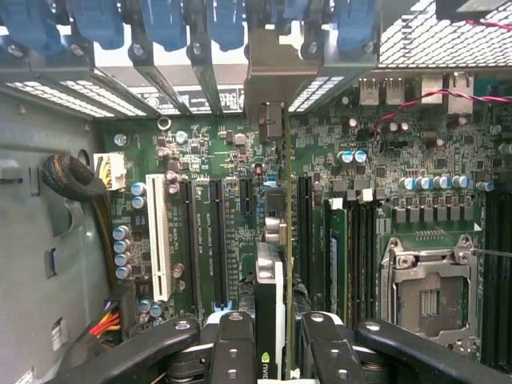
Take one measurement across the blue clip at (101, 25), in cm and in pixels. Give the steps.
Real size ≈ 1.3 cm
Edge pixels: (77, 25), (122, 25)
Apparent size = 122 - 77 = 45 px
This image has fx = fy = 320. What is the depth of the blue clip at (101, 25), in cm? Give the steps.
Distance = focal length * real size / apparent size = 320 * 1.3 / 45 = 9.2 cm
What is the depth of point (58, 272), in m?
0.17
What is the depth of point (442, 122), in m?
0.23
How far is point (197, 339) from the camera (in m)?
0.09
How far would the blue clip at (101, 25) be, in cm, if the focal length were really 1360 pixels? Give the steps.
Distance = focal length * real size / apparent size = 1360 * 1.3 / 45 = 39.3 cm
